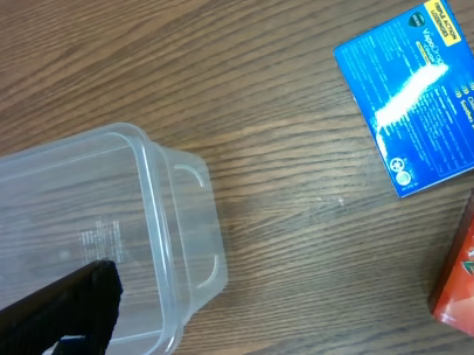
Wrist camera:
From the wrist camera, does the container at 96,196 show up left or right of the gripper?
left

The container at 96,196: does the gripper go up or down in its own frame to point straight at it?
down

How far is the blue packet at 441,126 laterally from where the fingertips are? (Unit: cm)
9.3 to the right

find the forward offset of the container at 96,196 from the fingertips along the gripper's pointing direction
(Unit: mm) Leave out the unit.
208

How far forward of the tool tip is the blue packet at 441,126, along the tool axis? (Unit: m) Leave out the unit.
0.153

